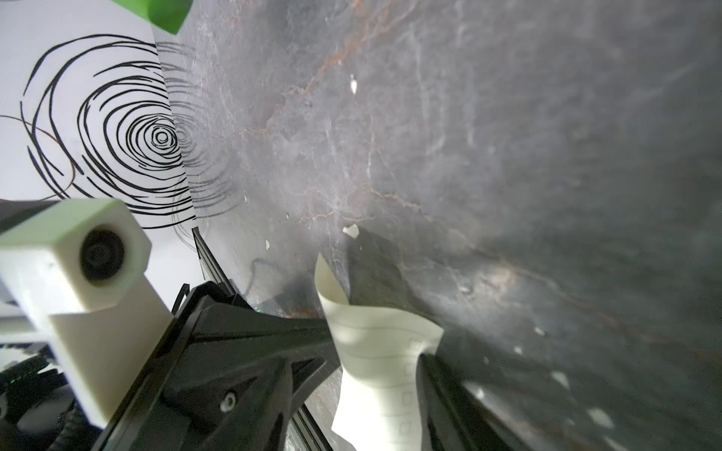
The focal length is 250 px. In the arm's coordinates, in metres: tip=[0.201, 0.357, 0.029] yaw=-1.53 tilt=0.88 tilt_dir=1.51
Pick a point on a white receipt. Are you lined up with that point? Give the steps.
White receipt: pixel (382, 337)
Spot straight below the gripper: (381, 348)
Offset right in the picture: about -0.001 m
Offset up in the picture: about 0.004 m
Picture right, in the arm's axes = (cos(yaw), sin(yaw)) = (cos(-1.53), sin(-1.53)) = (0.041, -0.999)
Picture up, in the arm's axes = (-sin(yaw), cos(yaw)) = (0.999, 0.041)
Move = offset right * picture right + offset up * picture up = -0.001 * (0.041, -0.999) + 0.004 * (0.999, 0.041) = (0.004, 0.001) m
Target = tip + move = (0.201, 0.357) + (0.004, 0.001) = (0.205, 0.358) m
Length of the move = sqrt(0.004^2 + 0.001^2) = 0.004 m
Lined up (within 0.02 m)? 0.004 < 0.02, so yes
